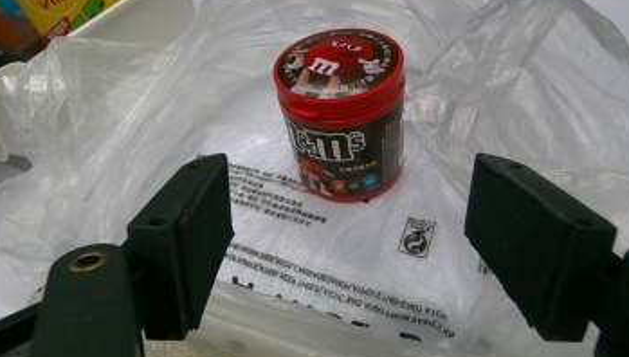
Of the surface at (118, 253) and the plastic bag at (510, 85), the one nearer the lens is the surface at (118, 253).
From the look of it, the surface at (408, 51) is 10.4 inches from the camera.
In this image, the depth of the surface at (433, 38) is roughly 9.3 inches.
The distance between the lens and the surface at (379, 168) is 8.2 inches.
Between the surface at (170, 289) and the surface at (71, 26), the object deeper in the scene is the surface at (71, 26).
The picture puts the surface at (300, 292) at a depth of 7.6 inches.
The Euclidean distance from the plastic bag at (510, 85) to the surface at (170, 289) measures 5.2 inches.
